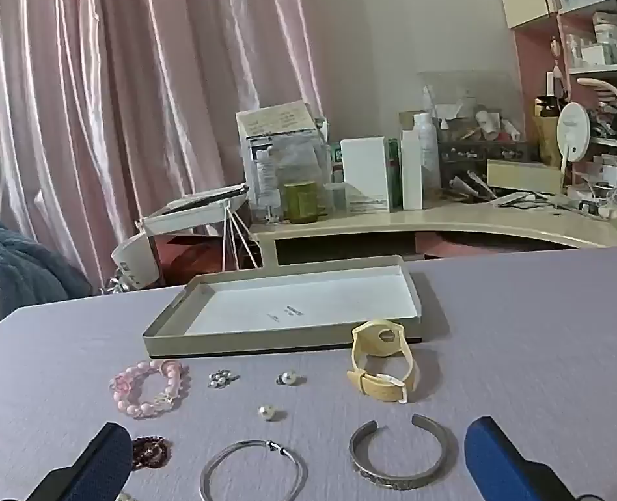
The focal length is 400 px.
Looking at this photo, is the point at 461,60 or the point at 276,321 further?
the point at 461,60

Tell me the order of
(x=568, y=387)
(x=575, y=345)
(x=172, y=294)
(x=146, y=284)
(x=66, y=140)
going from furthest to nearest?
(x=66, y=140) → (x=146, y=284) → (x=172, y=294) → (x=575, y=345) → (x=568, y=387)

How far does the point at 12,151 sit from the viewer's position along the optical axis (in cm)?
115.0

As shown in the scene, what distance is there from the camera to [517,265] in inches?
20.68

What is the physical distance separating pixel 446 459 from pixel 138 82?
4.306 ft

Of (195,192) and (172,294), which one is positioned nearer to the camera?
(172,294)

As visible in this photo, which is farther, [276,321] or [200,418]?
[276,321]

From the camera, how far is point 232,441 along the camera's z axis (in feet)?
0.894

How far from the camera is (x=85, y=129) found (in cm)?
111.9

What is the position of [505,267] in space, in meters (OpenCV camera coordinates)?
(0.279, 0.017, 0.522)

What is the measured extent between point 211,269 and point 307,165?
33.8 cm

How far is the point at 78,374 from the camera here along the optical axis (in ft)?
1.279

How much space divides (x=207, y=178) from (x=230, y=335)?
35.32 inches

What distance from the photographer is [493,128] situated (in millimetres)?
1109

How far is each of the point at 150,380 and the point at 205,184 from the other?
91.1 cm

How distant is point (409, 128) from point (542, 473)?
4.097 feet

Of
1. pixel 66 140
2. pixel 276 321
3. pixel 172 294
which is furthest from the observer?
pixel 66 140

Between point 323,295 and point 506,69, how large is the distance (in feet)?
3.786

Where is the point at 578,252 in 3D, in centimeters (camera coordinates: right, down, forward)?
(44.0, -1.4, 54.9)

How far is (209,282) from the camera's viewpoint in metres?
0.574

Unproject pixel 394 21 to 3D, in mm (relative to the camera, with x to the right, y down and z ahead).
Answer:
(275, -756, 1135)

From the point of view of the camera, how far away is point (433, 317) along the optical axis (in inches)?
16.46

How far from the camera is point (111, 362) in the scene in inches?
16.18
